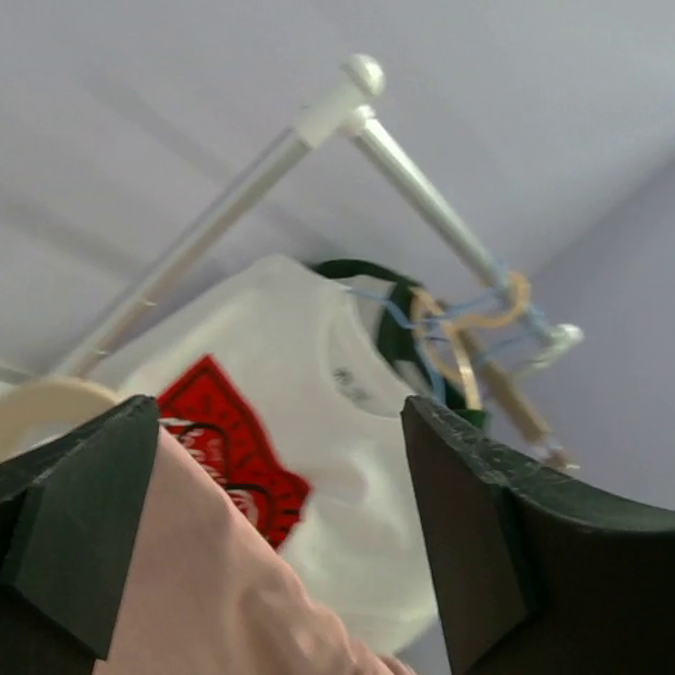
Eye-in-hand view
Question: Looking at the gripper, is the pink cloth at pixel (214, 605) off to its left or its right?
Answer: left

